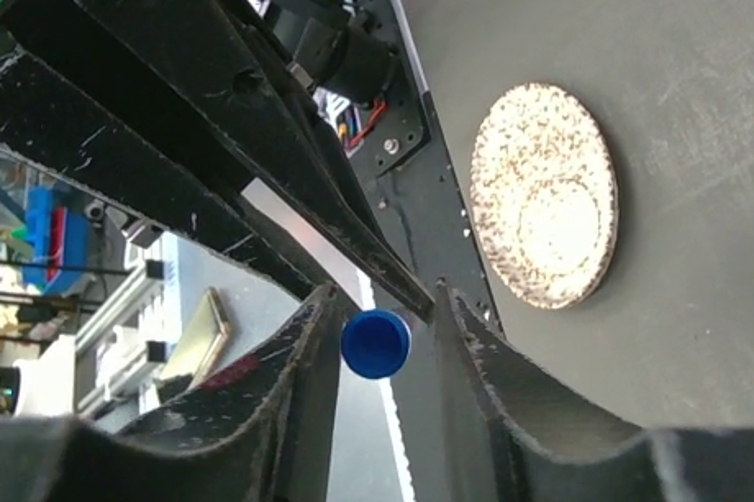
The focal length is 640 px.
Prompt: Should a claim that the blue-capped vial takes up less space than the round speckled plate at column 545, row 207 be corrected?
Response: no

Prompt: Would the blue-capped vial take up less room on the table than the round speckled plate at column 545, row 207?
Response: yes

